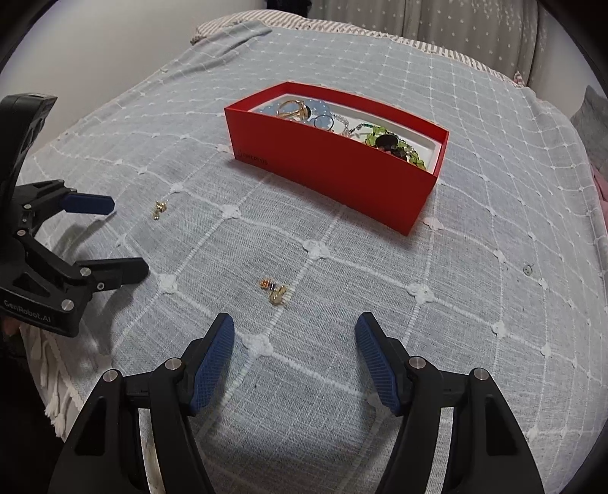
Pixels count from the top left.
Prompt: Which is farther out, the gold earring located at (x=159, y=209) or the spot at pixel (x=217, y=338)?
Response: the gold earring located at (x=159, y=209)

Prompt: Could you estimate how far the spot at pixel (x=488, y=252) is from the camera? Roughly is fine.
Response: 15 centimeters

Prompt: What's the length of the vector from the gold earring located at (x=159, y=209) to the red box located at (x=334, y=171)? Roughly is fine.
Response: 15 centimeters

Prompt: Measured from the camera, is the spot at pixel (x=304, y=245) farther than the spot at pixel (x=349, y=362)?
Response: yes

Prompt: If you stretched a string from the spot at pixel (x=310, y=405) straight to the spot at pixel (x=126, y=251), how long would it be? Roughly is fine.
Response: 17 centimeters

